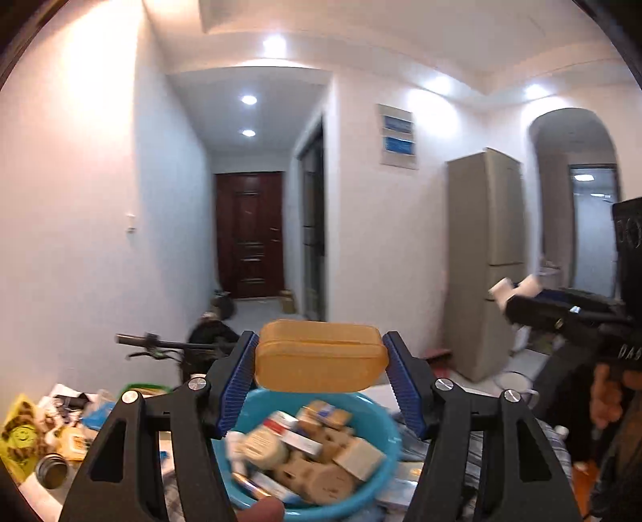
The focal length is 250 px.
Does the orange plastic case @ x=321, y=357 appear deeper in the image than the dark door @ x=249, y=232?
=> no
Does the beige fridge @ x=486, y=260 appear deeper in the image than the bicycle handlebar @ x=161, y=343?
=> yes
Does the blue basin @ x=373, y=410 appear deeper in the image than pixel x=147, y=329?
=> no
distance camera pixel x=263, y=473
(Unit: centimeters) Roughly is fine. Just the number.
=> 31
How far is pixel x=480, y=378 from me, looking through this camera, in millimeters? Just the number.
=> 1567
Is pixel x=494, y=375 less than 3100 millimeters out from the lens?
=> yes
